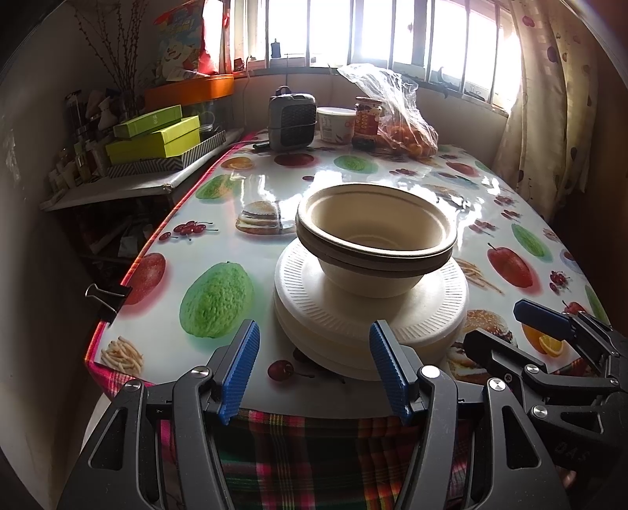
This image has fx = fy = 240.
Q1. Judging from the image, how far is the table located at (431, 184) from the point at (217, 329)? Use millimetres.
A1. 446 mm.

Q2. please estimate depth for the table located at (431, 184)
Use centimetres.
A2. 42 cm.

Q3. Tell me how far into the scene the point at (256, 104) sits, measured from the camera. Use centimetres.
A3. 70 cm.

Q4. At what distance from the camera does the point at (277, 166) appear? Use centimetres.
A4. 44 cm.

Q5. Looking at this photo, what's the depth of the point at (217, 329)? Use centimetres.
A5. 19 cm.

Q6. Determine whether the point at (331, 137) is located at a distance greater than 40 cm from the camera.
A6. Yes.

